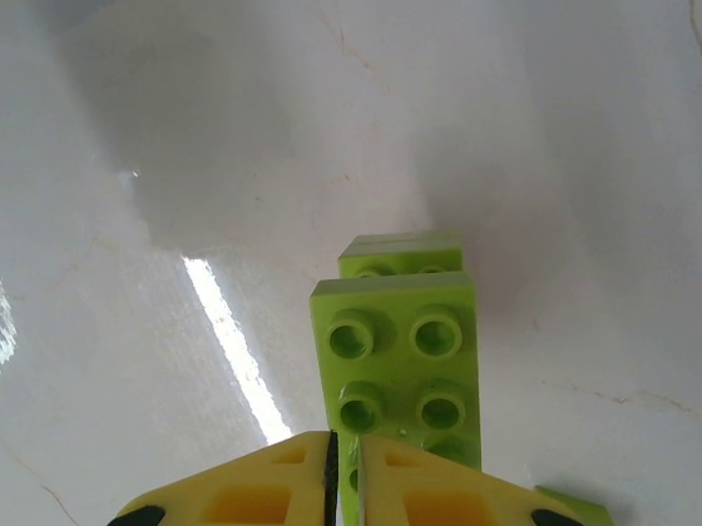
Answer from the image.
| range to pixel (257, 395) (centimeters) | 22.4 |
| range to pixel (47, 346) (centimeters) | 23.6 |
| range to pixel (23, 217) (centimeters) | 22.3 |
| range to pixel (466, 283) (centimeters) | 9.4 |
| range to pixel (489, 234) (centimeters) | 19.4 |
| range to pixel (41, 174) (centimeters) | 21.7 |
